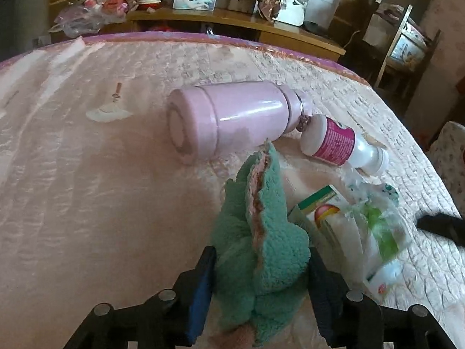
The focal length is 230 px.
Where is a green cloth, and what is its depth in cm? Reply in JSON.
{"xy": [264, 249], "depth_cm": 9.8}
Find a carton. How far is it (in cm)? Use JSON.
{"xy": [319, 212], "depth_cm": 17.2}
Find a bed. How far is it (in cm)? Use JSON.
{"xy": [79, 216], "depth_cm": 14.2}
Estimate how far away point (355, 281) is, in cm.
14.5
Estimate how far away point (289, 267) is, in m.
0.100
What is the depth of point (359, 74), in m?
1.241
